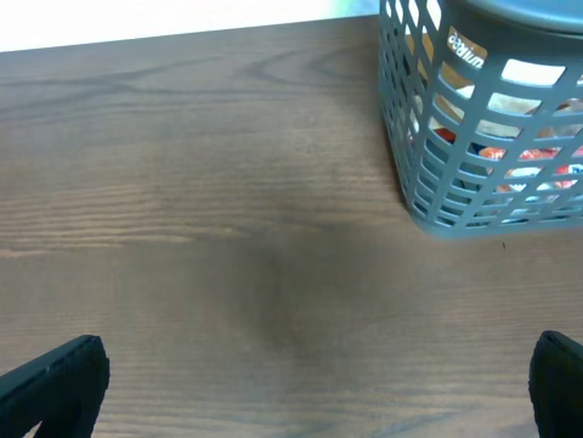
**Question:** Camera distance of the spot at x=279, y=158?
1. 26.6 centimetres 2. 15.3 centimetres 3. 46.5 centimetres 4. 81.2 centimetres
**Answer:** 3

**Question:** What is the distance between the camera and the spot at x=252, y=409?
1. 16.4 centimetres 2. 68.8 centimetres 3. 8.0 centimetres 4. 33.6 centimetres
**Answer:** 4

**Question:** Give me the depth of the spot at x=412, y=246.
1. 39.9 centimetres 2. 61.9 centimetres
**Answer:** 1

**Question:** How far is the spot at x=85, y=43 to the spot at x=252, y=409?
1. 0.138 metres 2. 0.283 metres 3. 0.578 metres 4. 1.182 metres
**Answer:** 3

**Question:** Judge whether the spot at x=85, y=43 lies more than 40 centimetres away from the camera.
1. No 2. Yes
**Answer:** 2

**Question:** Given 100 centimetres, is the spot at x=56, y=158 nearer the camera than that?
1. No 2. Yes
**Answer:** 2

